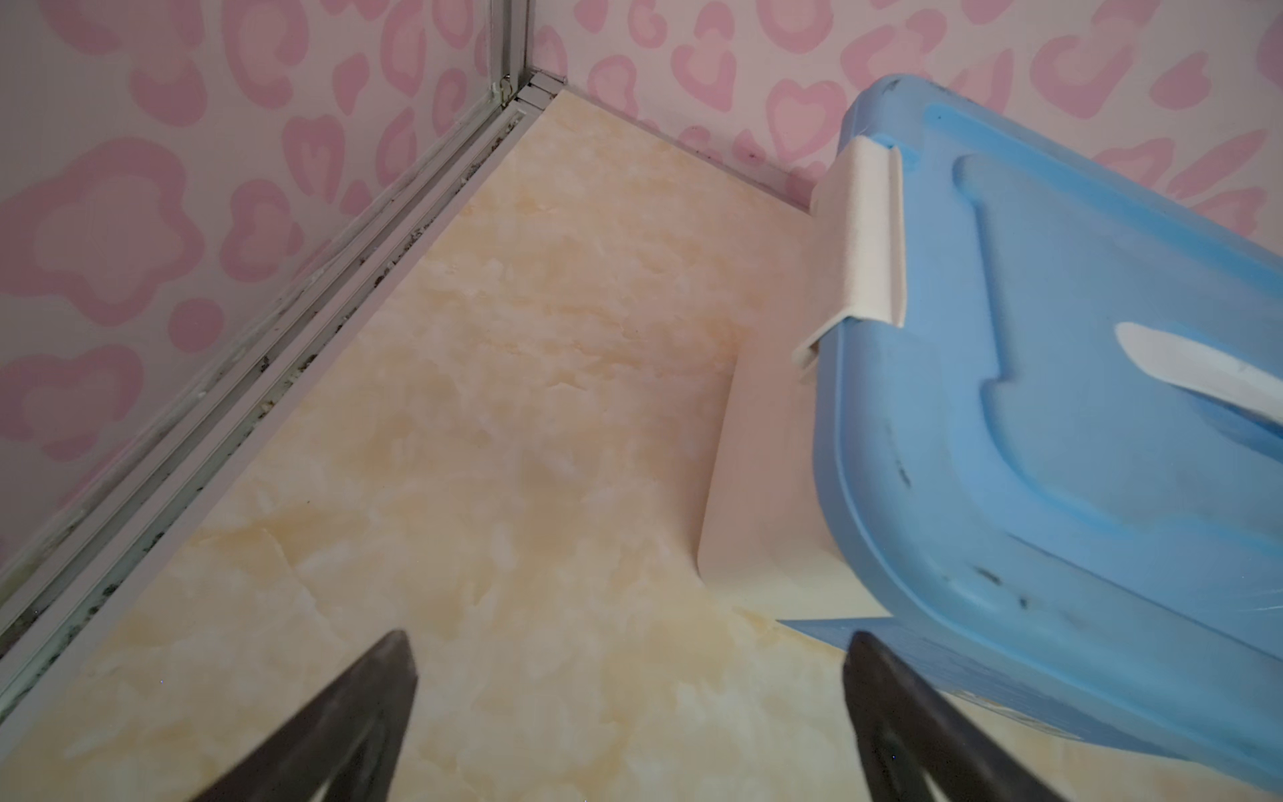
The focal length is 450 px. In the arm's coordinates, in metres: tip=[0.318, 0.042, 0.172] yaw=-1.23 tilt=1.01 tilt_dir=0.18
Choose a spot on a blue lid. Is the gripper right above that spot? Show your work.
Blue lid: pixel (1041, 416)
Going straight down, the gripper lands at: (543, 669)
Error right in the picture ≈ 0.130 m
Error up in the picture ≈ 0.061 m
Picture right, in the arm's axes = (cos(yaw), sin(yaw)) = (cos(-1.23), sin(-1.23)) = (0.334, -0.942)
Picture up, in the arm's axes = (-sin(yaw), cos(yaw)) = (0.942, 0.334)
Move = error right × picture right + error up × picture up = 0.130 × (0.334, -0.942) + 0.061 × (0.942, 0.334) = (0.101, -0.102) m
Target = tip + move = (0.318, 0.042) + (0.101, -0.102) = (0.419, -0.060) m
Distance to move = √(0.101² + (-0.102)²) = 0.144 m
Lined up (within 0.02 m)? 0.144 ≥ 0.02, so no
